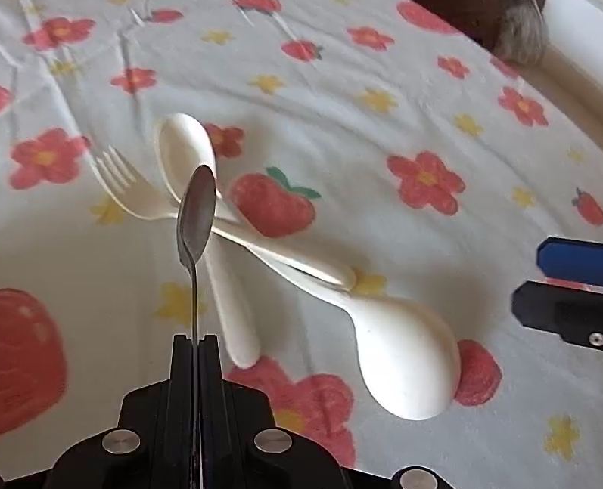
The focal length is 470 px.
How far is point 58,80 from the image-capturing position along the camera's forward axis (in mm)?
307

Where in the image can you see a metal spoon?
[196, 218]

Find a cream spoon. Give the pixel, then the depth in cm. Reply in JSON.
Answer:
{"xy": [189, 151], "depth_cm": 25.7}

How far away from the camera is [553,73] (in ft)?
5.049

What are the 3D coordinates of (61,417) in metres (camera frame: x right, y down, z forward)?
(-0.100, 0.077, 0.171)

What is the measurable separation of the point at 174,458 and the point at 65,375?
13.5 centimetres

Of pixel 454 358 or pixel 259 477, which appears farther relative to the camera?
pixel 454 358

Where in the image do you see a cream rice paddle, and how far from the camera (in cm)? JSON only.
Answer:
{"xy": [403, 362], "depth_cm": 19.6}

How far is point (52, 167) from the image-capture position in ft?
0.831

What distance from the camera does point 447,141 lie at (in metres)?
0.324

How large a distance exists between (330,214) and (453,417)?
129 mm

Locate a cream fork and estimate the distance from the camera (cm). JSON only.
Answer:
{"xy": [132, 191], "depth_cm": 25.1}

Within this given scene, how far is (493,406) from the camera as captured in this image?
209mm

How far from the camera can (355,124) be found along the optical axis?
0.317 m

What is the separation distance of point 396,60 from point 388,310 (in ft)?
0.872

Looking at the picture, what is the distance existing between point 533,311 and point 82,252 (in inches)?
8.35

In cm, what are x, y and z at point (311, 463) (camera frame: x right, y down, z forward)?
(0.3, 3.8, 7.5)

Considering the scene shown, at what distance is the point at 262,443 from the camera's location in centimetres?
8.0

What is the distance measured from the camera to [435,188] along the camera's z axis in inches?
11.50

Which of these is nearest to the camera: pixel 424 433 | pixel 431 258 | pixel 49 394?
pixel 49 394

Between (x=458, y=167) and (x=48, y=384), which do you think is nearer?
(x=48, y=384)
